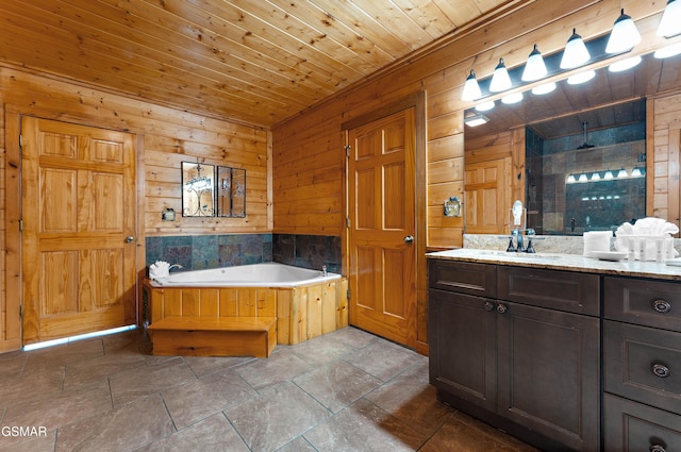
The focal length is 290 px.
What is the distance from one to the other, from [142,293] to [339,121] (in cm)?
280

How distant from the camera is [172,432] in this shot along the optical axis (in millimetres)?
1504

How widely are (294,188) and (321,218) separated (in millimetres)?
707

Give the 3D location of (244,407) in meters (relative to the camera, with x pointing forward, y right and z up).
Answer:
(1.71, -0.57, -1.07)

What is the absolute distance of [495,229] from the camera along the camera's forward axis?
2.02 meters

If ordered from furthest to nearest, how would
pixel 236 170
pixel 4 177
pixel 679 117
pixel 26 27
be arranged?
pixel 236 170 → pixel 4 177 → pixel 26 27 → pixel 679 117

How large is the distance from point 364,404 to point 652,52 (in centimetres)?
244

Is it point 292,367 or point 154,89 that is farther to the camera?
point 154,89

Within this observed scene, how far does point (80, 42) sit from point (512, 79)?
125 inches

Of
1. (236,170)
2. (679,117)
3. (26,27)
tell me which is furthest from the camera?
(236,170)

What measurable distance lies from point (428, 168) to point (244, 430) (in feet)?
6.99

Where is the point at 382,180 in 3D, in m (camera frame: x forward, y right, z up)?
(2.71, 0.39, 0.43)

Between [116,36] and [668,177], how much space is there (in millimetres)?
3561

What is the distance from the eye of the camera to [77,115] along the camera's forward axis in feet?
9.26

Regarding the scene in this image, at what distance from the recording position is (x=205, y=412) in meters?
1.67

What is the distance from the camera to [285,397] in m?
1.81

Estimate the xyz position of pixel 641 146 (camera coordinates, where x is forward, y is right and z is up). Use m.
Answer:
(1.51, 1.56, 0.41)

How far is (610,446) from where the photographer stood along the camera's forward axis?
1156mm

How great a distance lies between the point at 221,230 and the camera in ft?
12.3

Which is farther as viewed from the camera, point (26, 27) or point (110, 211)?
point (110, 211)

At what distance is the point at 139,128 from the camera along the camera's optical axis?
3164 mm

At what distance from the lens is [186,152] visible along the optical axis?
11.4ft

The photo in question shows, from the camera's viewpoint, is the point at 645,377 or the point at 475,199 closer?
the point at 645,377
